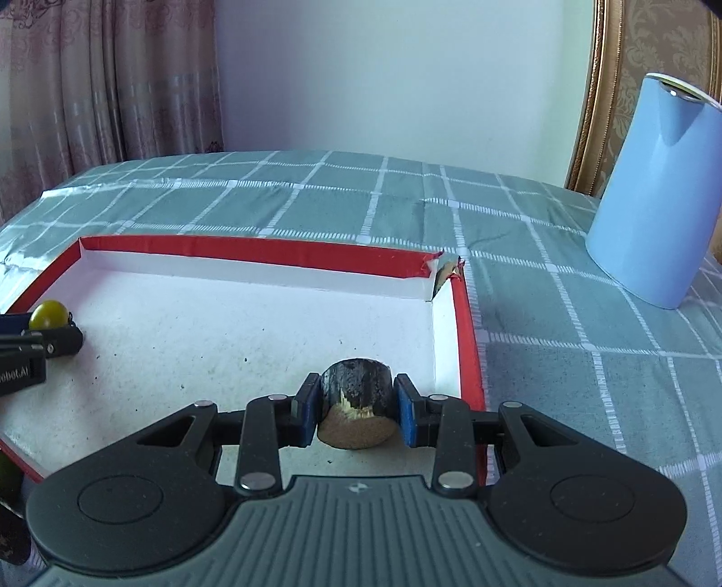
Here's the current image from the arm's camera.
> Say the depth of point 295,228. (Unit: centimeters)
31.2
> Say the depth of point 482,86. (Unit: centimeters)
74.4
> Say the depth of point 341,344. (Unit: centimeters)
19.9
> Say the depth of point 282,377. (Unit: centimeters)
17.9
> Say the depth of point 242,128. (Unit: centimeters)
111.4
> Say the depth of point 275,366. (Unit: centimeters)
18.5
